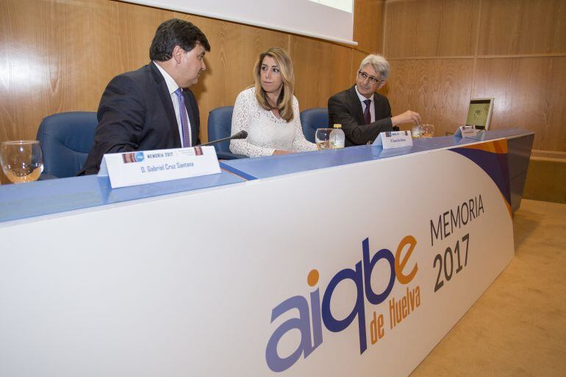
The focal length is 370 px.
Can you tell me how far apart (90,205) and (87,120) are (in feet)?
4.37

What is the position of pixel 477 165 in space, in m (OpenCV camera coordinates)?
(0.98, -0.12, 1.87)

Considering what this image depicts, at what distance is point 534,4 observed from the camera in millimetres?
4246

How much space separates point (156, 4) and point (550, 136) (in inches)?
178

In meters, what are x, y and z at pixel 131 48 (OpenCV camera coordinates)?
(-0.98, -0.91, 2.41)

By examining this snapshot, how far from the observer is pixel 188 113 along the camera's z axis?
1812mm

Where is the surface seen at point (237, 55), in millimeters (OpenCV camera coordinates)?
(-372, -1093, 3047)

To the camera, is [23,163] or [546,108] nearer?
[23,163]

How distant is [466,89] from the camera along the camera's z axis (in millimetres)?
4758

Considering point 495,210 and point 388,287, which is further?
point 495,210

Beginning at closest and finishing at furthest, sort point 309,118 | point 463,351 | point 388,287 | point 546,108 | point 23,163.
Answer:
point 23,163 < point 388,287 < point 463,351 < point 309,118 < point 546,108

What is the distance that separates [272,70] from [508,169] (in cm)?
168

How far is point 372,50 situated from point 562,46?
2122mm

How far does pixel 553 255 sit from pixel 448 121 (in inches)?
105

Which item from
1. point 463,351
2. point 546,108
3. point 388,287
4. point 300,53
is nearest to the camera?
point 388,287

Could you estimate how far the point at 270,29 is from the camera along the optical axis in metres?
3.24

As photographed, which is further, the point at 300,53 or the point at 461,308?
the point at 300,53

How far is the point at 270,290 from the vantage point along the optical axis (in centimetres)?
84

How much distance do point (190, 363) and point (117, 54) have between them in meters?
2.21

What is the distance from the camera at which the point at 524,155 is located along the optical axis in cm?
305

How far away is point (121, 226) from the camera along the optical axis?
1.99ft

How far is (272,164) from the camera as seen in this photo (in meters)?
1.02

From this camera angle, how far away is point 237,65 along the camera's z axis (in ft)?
10.1
